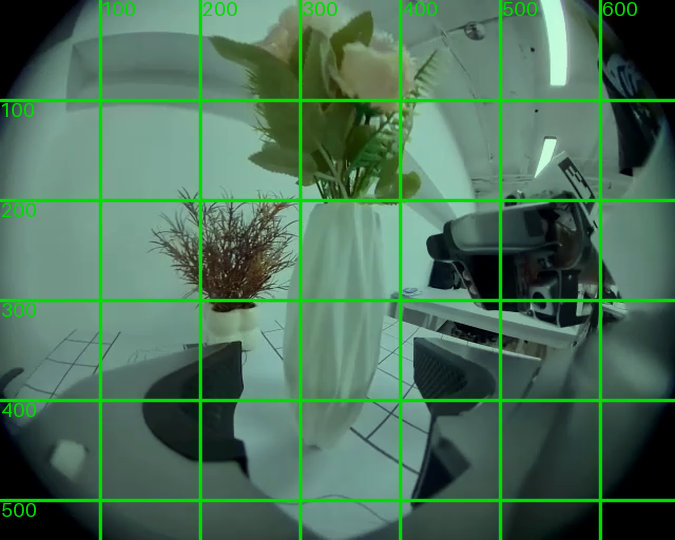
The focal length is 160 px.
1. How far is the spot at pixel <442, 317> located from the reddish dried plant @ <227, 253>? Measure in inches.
~37.5 inches
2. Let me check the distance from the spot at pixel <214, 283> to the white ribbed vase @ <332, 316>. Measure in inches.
~8.4 inches
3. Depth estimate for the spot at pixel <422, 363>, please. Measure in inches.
~2.8 inches
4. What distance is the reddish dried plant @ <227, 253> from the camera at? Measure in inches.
~8.0 inches
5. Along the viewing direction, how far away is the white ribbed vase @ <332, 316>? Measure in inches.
~3.2 inches
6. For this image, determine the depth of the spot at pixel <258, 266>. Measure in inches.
~8.8 inches
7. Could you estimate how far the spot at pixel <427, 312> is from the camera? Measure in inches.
~31.6 inches
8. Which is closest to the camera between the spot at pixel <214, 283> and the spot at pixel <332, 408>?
the spot at pixel <332, 408>
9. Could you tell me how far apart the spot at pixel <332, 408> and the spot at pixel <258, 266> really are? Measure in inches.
~7.9 inches
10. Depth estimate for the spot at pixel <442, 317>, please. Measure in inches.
~29.1 inches
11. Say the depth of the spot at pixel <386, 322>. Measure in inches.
~17.6 inches
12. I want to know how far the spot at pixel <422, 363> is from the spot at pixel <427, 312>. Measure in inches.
~35.2 inches
